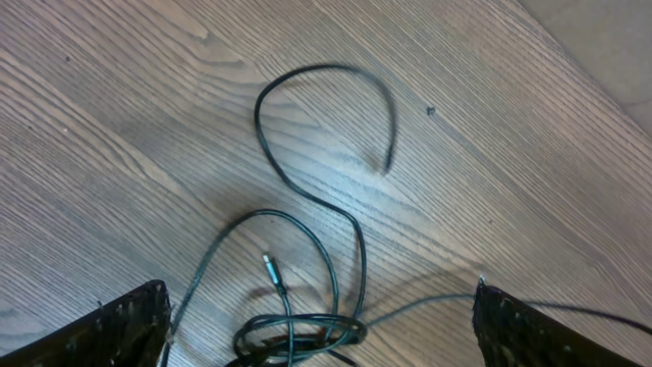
Measured from the camera, the spot at 102,268 is 28.3 cm away.
Along the camera's viewing axis, the spot at 588,178 is 38.2 cm out.
In this image, the depth of the spot at 344,68 is roughly 32.7 cm.
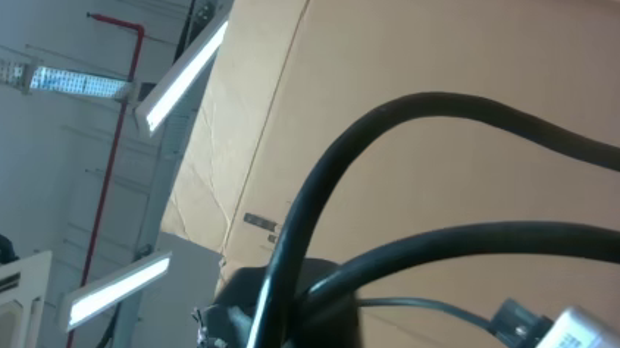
Measured from the camera, the spot at 257,138 is 98.1 cm away.
Along the camera's viewing axis, the spot at 112,282 is 309.4 cm out.
In this image, the depth of the spot at 140,78 is roughly 356.4 cm.
